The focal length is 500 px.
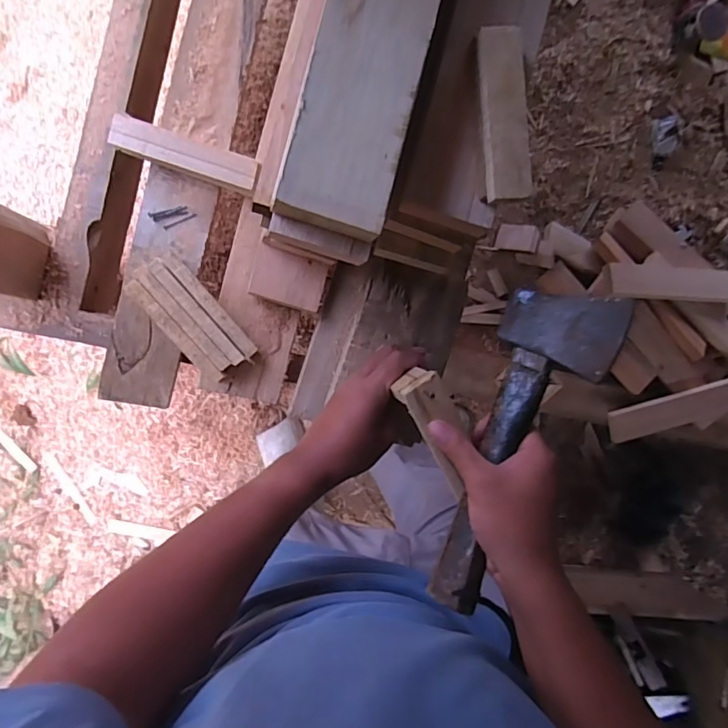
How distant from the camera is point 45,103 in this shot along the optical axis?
1.17 m

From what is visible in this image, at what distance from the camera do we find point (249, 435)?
1326mm

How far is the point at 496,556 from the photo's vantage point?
1.265 feet

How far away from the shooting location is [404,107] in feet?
1.20

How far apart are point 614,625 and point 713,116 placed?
4.502ft

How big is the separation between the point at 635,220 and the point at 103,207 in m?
1.31

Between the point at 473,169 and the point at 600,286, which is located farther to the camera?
the point at 600,286

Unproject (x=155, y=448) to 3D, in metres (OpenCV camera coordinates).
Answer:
(-0.562, 0.226, 1.354)

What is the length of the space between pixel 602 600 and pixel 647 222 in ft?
3.18

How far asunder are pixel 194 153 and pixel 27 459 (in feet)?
4.31

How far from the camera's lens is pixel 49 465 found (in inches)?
56.91

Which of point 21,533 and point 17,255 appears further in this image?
point 21,533

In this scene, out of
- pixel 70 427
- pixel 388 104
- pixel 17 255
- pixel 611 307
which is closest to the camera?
pixel 388 104

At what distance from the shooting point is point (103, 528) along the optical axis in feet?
4.71

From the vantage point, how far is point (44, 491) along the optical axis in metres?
1.45

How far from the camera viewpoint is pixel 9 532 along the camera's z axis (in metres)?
1.43

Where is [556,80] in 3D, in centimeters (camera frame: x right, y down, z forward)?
(50.8, -74.7, 132.5)

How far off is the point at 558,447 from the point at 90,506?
134.5cm

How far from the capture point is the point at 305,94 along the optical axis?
0.35 meters

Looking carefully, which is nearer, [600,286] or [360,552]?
[360,552]

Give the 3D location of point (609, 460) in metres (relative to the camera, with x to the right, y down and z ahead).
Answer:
(0.678, 0.266, 1.387)

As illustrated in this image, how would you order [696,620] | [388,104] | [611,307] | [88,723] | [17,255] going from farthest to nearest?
[696,620] → [17,255] → [611,307] → [388,104] → [88,723]

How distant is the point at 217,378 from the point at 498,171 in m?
0.35
